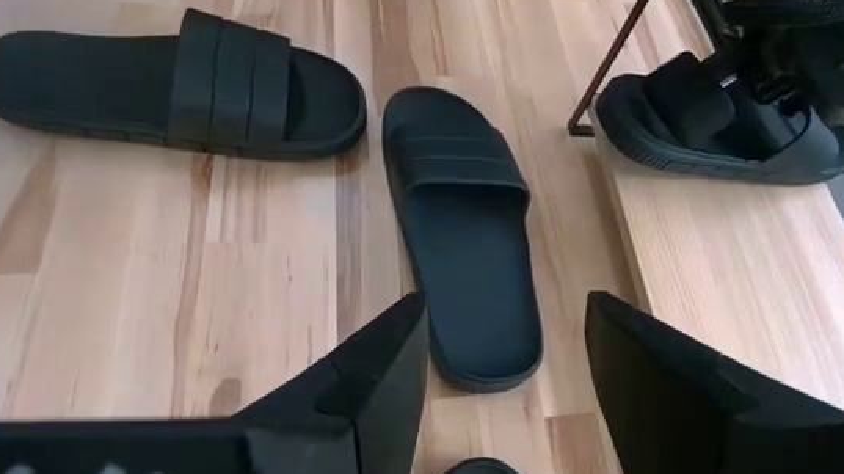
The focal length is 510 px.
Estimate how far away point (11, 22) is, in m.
0.400
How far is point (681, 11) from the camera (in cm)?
58.1
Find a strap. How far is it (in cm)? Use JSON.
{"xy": [190, 121], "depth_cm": 34.4}
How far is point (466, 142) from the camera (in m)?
0.365
